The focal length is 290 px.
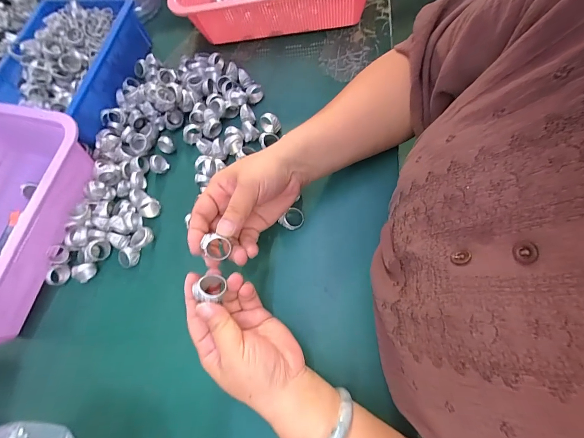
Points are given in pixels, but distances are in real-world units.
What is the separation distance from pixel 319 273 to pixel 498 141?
0.21m

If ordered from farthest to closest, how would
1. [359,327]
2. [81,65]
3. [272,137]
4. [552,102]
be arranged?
[81,65] → [272,137] → [359,327] → [552,102]

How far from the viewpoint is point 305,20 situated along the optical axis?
1.402 feet

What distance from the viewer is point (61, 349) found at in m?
0.35

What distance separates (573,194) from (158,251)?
389mm

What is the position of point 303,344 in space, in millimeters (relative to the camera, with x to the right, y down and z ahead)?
(12, 129, 301)

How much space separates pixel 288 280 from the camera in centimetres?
32.9

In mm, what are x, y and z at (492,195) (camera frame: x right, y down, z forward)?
(127, -15, 184)

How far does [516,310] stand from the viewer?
0.16 metres

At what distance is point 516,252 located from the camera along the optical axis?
0.17m

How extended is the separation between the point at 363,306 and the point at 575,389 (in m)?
0.19

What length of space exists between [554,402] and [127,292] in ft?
1.30

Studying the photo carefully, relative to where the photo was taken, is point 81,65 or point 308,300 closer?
point 308,300

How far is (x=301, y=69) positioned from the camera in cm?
43.8

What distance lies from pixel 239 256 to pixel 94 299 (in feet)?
0.76

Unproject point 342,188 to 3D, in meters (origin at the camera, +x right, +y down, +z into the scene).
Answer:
(0.062, -0.037, 0.355)

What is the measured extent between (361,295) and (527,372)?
175 mm

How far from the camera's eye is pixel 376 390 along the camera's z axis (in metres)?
0.27

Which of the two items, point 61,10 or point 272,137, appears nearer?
point 272,137

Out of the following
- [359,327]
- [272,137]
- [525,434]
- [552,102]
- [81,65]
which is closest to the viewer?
[525,434]

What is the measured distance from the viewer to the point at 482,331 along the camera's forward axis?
16.9 cm

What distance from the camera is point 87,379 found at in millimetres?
336
